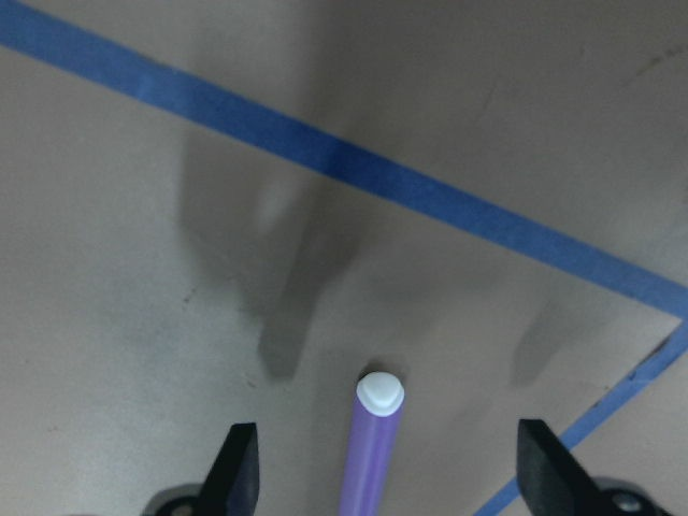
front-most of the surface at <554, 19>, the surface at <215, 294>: surface at <554, 19>
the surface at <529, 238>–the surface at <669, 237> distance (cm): 3.9
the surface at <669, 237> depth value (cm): 13.7
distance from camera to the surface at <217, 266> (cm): 13.6
